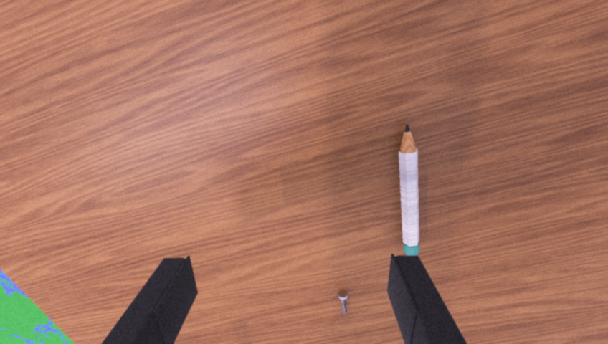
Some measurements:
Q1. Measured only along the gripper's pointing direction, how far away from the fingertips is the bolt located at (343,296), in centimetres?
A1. Roughly 5.3 cm.

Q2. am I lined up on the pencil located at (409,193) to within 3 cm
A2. No

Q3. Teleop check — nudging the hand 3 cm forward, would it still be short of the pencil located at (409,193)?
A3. Yes

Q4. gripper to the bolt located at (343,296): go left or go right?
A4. The bolt located at (343,296)? right.

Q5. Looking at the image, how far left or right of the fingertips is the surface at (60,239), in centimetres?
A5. 16.8 cm to the left or so.

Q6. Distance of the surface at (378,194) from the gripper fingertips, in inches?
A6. Around 3.0 in to the surface at (378,194).

